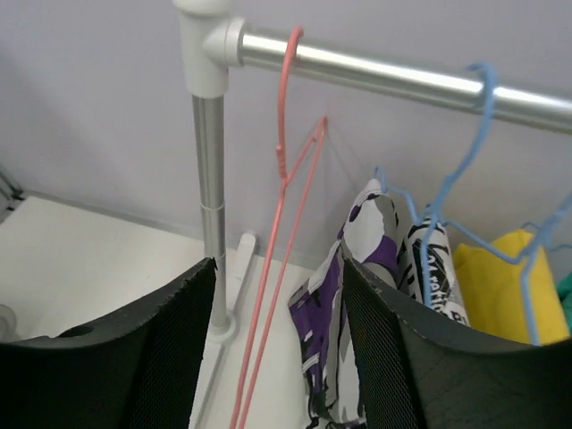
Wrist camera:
Does going left move the gripper away from the silver rail near [384, 76]? (Y/N)
Y.
Gripper needs clearance from the yellow garment near [496, 286]. Right or left?
Left.
Looking from the silver rail near [384, 76] in the image, is the yellow garment near [496, 286] up or down?
Down.
Is 20 centimetres forward too short, in the sense that the gripper's fingertips would stop short of the yellow garment near [496, 286]? (Y/N)
N.
Is the yellow garment near [496, 286] supposed to come closer to the camera or go farther from the camera to get to the silver rail near [384, 76]?
Closer.
